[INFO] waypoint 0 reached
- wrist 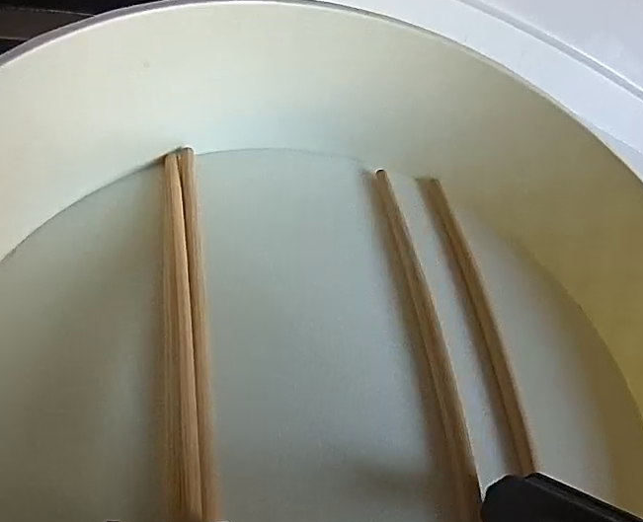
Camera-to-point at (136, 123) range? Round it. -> About 17 cm.
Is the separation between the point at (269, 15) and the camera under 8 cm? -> No.
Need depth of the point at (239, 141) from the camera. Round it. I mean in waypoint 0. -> About 20 cm.
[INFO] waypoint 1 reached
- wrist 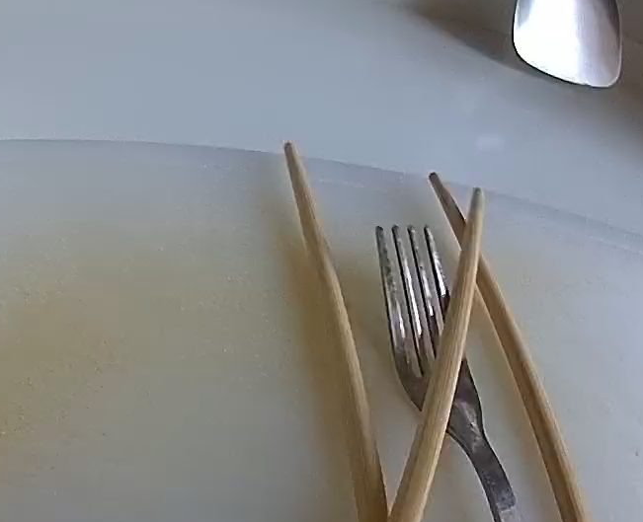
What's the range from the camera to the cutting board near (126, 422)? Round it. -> About 13 cm.
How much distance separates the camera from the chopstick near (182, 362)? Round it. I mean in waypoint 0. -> About 15 cm.
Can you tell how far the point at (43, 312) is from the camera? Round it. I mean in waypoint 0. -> About 14 cm.
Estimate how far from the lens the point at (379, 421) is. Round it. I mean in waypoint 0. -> About 17 cm.
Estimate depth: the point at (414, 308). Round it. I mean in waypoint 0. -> About 19 cm.
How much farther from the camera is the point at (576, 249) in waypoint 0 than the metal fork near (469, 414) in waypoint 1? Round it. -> 7 cm.
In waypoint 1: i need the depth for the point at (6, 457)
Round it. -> About 11 cm.
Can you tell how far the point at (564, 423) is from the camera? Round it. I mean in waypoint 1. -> About 17 cm.
